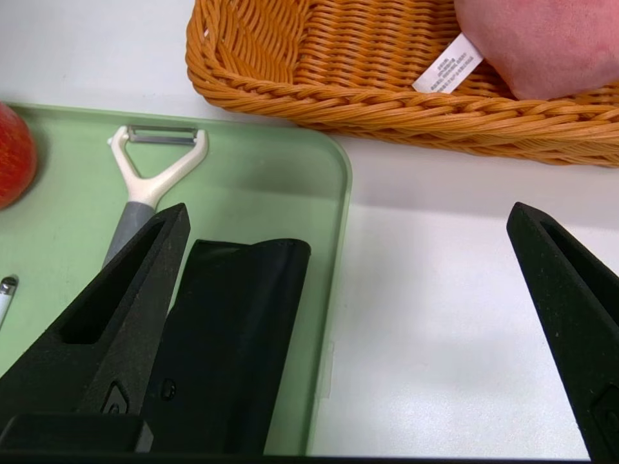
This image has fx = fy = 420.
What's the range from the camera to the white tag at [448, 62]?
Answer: 25.4 cm
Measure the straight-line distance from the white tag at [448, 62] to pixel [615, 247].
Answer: 15.3 cm
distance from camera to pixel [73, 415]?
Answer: 6.2 cm
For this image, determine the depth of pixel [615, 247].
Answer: 25.5 cm
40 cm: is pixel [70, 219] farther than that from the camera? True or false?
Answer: false
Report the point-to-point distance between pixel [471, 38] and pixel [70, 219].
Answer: 28.0 cm
